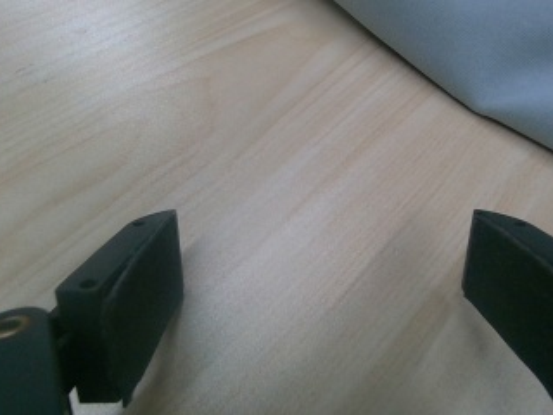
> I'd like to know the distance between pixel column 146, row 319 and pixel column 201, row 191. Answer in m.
0.053 m or so.
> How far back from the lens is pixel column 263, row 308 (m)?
Estimated at 0.100 m.
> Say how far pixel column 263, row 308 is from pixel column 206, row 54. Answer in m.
Roughly 0.103 m in a straight line.
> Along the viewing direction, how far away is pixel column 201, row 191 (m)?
Close to 0.117 m.
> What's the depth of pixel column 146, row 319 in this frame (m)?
Approximately 0.071 m.
